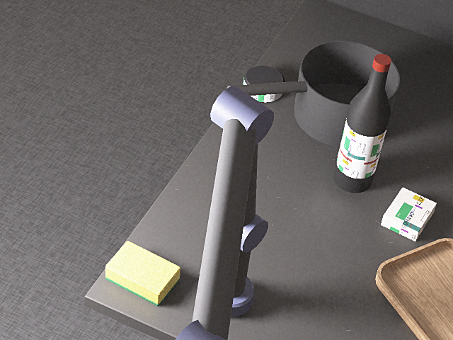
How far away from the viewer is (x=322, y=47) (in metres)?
2.179

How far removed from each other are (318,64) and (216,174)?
82.7 centimetres

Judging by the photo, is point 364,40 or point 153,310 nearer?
point 153,310

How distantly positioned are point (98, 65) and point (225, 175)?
2022 mm

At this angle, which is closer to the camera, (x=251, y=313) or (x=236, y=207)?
(x=236, y=207)

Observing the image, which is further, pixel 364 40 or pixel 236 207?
pixel 364 40

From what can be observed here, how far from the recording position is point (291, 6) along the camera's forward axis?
12.087ft

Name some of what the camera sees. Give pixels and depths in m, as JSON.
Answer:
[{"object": "pot", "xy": [333, 81], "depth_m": 2.258}, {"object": "box", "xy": [408, 214], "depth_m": 1.982}]

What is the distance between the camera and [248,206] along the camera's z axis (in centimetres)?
163.1

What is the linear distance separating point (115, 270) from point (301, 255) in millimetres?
343

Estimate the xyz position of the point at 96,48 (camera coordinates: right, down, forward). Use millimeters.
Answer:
(-418, -391, 3433)

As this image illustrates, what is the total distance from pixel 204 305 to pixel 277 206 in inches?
27.62

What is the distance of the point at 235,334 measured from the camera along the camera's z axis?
179.0 centimetres

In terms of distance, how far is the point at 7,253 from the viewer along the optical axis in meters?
2.812

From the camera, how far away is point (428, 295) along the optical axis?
1.883 meters

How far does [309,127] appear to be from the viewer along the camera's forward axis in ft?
7.001

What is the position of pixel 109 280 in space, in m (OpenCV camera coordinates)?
(-0.202, 0.190, 1.841)

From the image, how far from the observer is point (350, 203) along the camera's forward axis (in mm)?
2026
